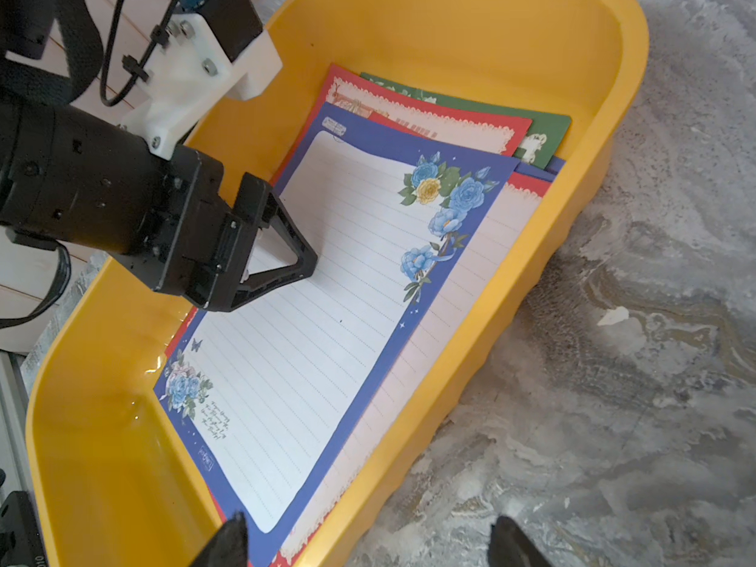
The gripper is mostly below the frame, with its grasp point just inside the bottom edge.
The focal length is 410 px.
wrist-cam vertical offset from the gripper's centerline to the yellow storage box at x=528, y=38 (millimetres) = up 110
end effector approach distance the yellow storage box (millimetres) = 174
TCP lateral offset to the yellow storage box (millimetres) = right 76
